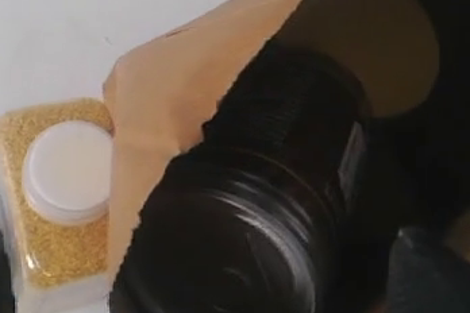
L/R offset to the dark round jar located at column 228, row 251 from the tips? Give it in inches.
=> right by 0.4
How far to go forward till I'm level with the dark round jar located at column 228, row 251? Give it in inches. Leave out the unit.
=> 3.6
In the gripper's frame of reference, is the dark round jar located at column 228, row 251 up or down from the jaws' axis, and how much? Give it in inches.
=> down by 2.2
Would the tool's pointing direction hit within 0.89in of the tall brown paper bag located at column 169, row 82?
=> Yes
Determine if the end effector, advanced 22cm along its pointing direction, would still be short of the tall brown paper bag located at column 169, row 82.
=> No
